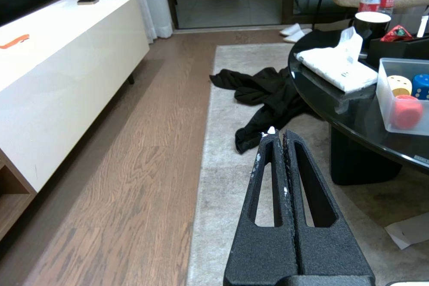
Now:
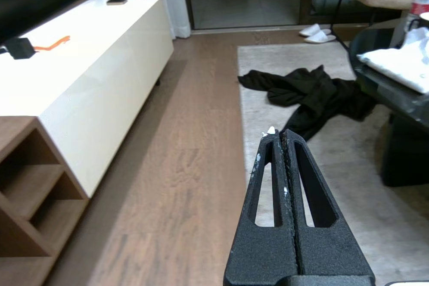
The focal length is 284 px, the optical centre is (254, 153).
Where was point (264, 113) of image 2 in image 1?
[229, 112]
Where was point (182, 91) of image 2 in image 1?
[154, 90]
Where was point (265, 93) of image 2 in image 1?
[233, 92]
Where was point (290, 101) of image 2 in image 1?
[255, 100]
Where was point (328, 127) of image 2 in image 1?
[290, 126]
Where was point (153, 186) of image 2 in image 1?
[109, 182]
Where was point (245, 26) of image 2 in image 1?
[227, 26]
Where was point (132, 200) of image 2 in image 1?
[86, 195]
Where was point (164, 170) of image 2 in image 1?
[122, 166]
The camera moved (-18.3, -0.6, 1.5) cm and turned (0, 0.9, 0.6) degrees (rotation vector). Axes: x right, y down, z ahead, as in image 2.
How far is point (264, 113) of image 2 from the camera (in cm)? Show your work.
Match in image 1: (229, 112)
Lens distortion: small
Corrected for the turn = (229, 112) rotated by (0, -0.9, -0.6) degrees = (224, 112)
Shift in x = 224 - 264 = -40 px
Pixels from centre = 224 - 254 = -30 px
Depth = (focal length × move right - pixels from centre × move ahead) / shift = (284 × (-18.3) - (-30) × 1.5) / (-40) = (-5197.2 - (-45)) / (-40) = -5152.2 / (-40) = 128.8 cm
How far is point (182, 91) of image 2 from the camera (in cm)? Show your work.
Match in image 1: (154, 90)
Lens distortion: small
Corrected for the turn = (154, 90) rotated by (0, -0.9, -0.6) degrees = (148, 91)
Shift in x = 148 - 182 = -34 px
Pixels from centre = 148 - 254 = -106 px
Depth = (focal length × move right - pixels from centre × move ahead) / shift = (284 × (-18.3) - (-106) × 1.5) / (-34) = (-5197.2 - (-159)) / (-34) = -5038.2 / (-34) = 148.2 cm
